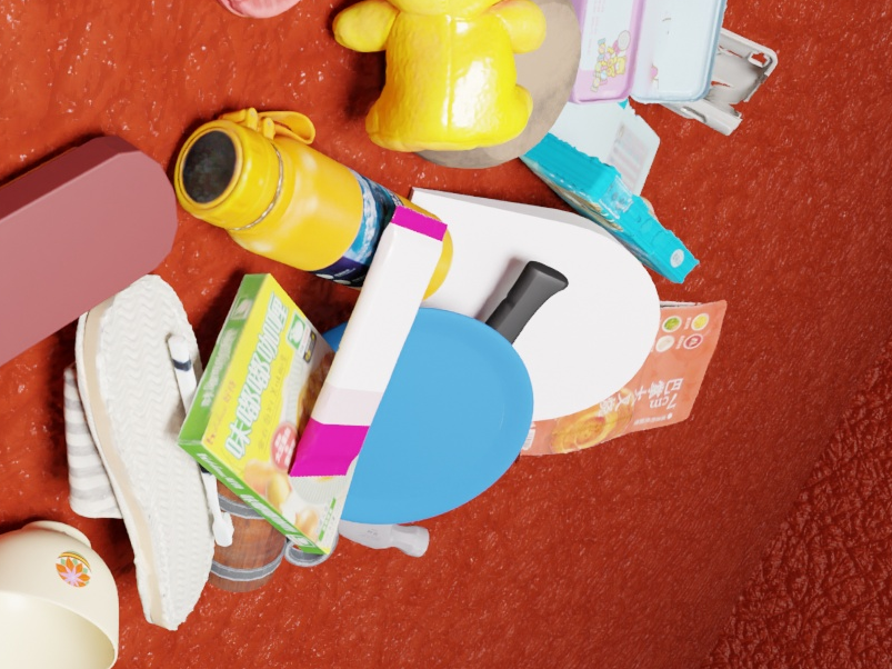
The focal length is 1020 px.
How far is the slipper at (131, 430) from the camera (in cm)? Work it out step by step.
Edges: (131, 284), (165, 629)
True span across the line of sight ≈ 23.0 cm
Span in pixels = √((165 − 131)² + (629 − 284)²) = 347 px
Depth = focal length × true span / span in pixels = 1020 × 23.0 / 347 = 67.6 cm
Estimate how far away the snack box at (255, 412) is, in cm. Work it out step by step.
Edges: (270, 274), (270, 524)
True span across the line of sight ≈ 17.4 cm
Span in pixels = 524 − 274 = 250 px
Depth = focal length × true span / span in pixels = 1020 × 17.4 / 250 = 71.0 cm
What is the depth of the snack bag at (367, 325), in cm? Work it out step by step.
Edges: (424, 214), (317, 476)
True span across the line of sight ≈ 19.5 cm
Span in pixels = √((424 − 317)² + (476 − 214)²) = 283 px
Depth = focal length × true span / span in pixels = 1020 × 19.5 / 283 = 70.3 cm
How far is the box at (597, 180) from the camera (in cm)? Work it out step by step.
Edges: (548, 132), (698, 263)
True span across the line of sight ≈ 17.9 cm
Span in pixels = √((698 − 548)² + (263 − 132)²) = 199 px
Depth = focal length × true span / span in pixels = 1020 × 17.9 / 199 = 91.7 cm
